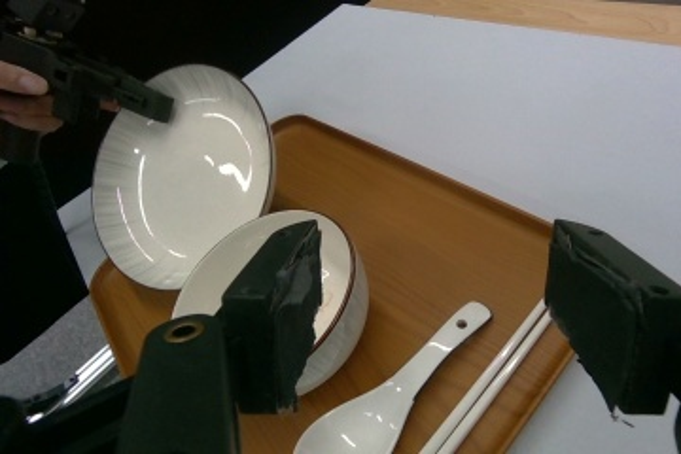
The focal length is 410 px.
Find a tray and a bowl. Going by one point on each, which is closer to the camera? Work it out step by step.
Tray: pixel (453, 250), depth ≈ 28.5 cm
Bowl: pixel (182, 182), depth ≈ 34.5 cm
Compare the depths: 28.5 < 34.5
Closer: tray
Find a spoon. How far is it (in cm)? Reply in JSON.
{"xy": [360, 428], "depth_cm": 21.6}
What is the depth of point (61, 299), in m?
1.246
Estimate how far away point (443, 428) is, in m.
0.212
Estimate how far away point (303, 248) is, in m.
0.088
